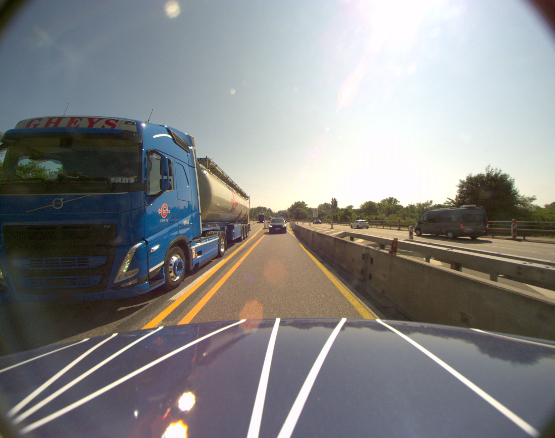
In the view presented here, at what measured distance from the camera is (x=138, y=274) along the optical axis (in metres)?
3.29

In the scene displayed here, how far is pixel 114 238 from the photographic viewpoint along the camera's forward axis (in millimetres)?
3123

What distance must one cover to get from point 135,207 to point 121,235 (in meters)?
0.49

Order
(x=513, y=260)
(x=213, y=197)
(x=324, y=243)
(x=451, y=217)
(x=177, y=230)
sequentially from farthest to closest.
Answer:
1. (x=451, y=217)
2. (x=513, y=260)
3. (x=324, y=243)
4. (x=213, y=197)
5. (x=177, y=230)

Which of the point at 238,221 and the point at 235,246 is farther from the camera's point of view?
the point at 238,221

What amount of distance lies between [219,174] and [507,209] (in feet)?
89.5

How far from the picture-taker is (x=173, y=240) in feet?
14.1

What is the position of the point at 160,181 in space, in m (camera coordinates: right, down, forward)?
(-2.15, -0.72, 3.56)

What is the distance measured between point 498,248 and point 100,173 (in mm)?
18850

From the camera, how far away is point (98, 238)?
3138 millimetres

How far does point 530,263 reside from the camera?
8024 mm

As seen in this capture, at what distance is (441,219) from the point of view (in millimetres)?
16323

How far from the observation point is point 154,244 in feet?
12.0

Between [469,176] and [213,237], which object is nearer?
[213,237]

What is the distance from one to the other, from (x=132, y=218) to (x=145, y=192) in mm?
525

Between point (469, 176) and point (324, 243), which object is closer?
point (324, 243)

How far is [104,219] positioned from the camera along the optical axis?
3.14 meters

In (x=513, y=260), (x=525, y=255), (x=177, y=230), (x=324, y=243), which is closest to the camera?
(x=177, y=230)

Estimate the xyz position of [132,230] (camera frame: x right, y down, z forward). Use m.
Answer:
(-2.43, 0.16, 3.23)

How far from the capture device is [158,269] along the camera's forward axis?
12.3 ft

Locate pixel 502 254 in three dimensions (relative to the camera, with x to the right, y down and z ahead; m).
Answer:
(11.27, 1.69, 9.79)

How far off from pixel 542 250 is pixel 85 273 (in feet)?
62.9

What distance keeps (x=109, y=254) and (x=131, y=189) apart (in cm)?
111
